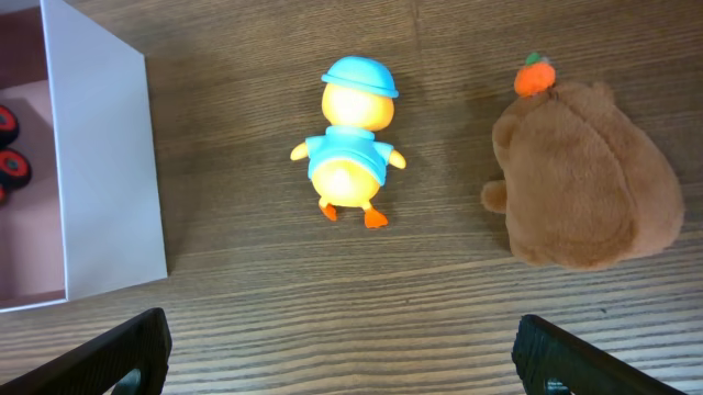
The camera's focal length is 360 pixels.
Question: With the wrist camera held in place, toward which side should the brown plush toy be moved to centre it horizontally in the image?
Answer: Left.

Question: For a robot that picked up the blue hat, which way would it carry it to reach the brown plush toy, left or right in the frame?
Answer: Right.

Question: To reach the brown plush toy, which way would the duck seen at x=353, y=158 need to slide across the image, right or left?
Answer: Right.

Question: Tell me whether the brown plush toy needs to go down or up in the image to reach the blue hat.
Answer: Up.

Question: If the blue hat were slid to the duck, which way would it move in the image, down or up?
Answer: Down.

